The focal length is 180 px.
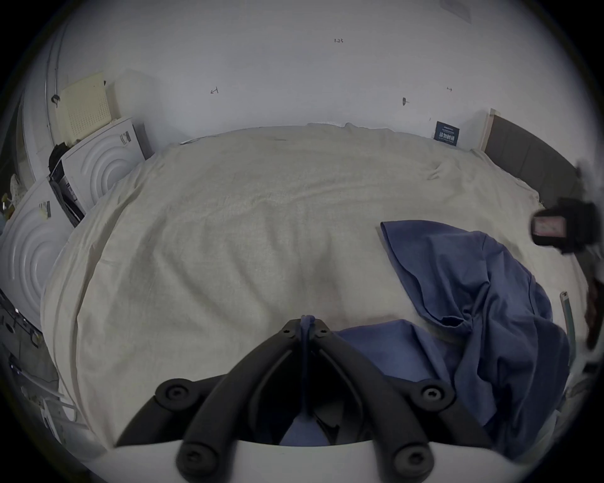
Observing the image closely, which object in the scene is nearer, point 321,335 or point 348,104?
point 321,335

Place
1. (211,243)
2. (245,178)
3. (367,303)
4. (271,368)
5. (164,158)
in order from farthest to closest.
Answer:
(164,158) > (245,178) > (211,243) > (367,303) > (271,368)

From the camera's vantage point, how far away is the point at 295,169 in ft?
1.131

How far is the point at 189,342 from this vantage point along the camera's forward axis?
0.137 m

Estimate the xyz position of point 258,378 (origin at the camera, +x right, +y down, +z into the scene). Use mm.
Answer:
(-17, 52, 54)

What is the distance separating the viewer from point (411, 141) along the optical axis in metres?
0.557

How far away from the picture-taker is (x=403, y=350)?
12.1 cm

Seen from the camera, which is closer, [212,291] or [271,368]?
[271,368]

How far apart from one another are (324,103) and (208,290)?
90.9 centimetres

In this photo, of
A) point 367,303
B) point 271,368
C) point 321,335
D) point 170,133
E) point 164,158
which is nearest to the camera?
point 271,368

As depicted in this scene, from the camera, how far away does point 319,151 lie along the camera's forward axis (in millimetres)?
413

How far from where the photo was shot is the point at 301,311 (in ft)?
0.531

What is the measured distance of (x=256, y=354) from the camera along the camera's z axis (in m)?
0.069

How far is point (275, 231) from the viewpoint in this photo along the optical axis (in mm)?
229

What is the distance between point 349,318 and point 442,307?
106mm

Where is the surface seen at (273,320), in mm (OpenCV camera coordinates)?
(-27, 74, 156)

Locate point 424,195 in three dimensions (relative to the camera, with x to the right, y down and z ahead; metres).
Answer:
(0.226, -0.087, 0.276)

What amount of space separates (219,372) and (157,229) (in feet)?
0.842

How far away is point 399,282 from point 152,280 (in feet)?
1.005

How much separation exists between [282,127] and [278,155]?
39.6cm

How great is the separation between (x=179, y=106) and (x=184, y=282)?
1154 mm

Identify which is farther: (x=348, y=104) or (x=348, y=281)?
(x=348, y=104)

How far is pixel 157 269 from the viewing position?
7.54 inches
